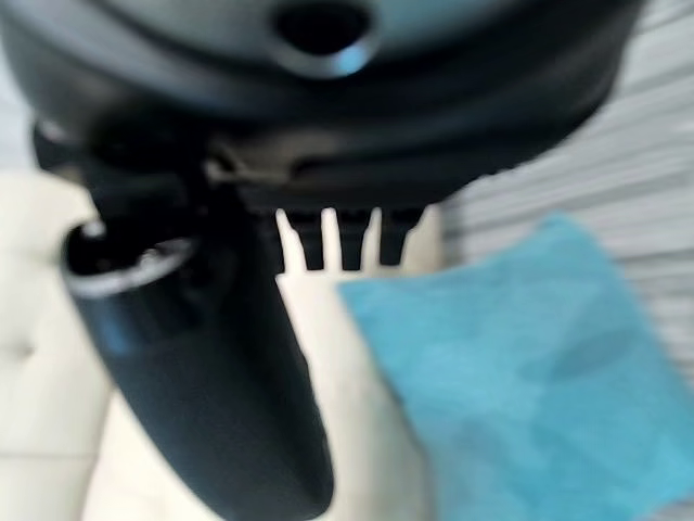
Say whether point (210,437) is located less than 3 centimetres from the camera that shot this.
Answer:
No
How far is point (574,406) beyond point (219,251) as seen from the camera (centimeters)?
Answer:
26.2 centimetres behind.
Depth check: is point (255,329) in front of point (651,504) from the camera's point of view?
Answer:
Yes
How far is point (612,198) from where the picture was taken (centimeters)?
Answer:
It's about 53.0 centimetres away.
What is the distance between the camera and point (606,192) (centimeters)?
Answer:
Looks like 53.8 centimetres.
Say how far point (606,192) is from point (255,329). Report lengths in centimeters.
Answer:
approx 66.7 centimetres
